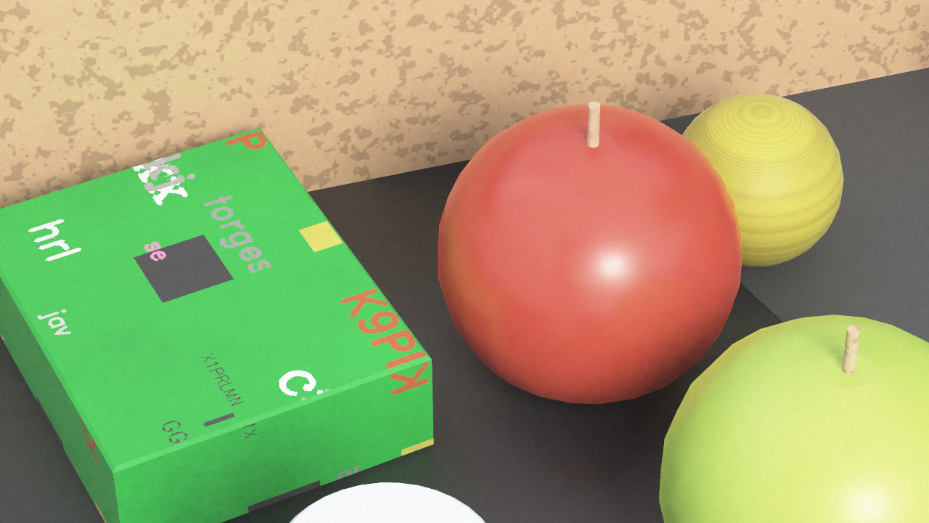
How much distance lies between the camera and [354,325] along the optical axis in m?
0.54

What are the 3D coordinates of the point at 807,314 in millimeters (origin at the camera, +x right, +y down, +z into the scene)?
(78, 12, 578)

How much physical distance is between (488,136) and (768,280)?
0.08 m

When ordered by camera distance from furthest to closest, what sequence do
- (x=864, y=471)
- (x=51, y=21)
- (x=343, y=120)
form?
1. (x=343, y=120)
2. (x=51, y=21)
3. (x=864, y=471)

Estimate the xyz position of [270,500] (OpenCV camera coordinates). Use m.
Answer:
(-0.041, 0.050, 0.533)

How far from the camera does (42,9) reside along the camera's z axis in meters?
0.56

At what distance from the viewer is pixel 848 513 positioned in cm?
46.1

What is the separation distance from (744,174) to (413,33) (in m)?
0.09

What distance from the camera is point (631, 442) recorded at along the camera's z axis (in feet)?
1.80

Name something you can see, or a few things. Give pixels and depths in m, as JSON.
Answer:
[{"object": "ball", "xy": [772, 172], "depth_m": 0.563}]

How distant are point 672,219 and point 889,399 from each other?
7.2cm

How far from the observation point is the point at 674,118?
0.63m

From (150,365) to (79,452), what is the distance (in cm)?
2.4

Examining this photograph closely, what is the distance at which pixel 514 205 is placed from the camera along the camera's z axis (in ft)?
1.71

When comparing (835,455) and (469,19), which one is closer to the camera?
(835,455)

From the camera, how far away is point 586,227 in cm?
51.7

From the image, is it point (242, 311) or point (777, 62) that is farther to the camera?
point (777, 62)

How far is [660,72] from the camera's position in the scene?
2.043 feet
